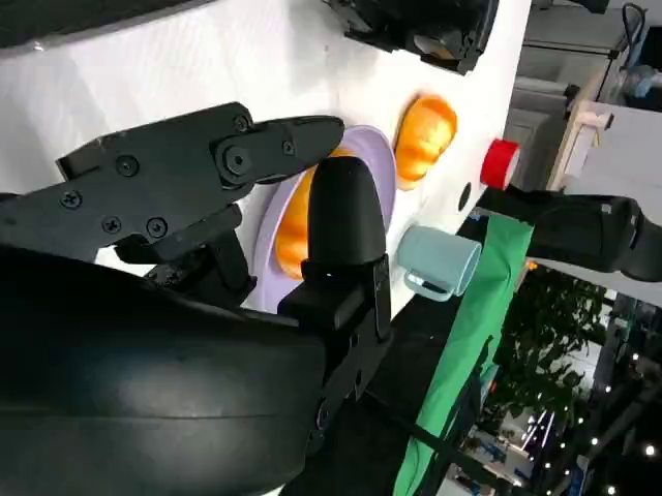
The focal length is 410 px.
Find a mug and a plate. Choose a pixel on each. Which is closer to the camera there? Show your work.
Mug: pixel (440, 259), depth ≈ 52.4 cm
Plate: pixel (382, 155), depth ≈ 37.2 cm
Depths: 37.2 < 52.4
Closer to the camera: plate
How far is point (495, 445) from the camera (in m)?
4.167
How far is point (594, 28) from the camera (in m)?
2.145
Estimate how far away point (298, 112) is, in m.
0.283
